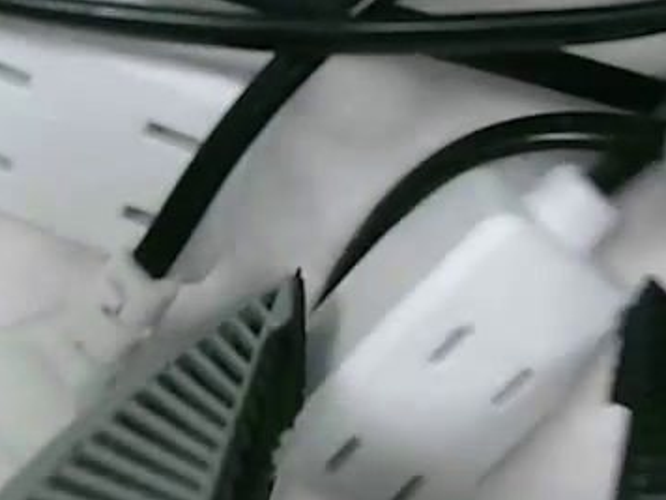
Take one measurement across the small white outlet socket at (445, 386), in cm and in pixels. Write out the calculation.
Actual size ≈ 5.9 cm
Endpoints: (336, 496), (614, 218)
Size in pixels = √((614 - 336)² + (496 - 218)²) = 393 px
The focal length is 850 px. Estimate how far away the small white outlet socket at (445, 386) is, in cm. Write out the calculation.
Distance from the camera = focal length × actual size / size in pixels = 850 × 5.9 / 393 = 12.8 cm
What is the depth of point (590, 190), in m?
0.114
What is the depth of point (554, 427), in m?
0.139
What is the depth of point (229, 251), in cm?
13.1
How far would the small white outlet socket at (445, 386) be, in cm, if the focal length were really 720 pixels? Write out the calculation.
Distance from the camera = focal length × actual size / size in pixels = 720 × 5.9 / 393 = 10.8 cm
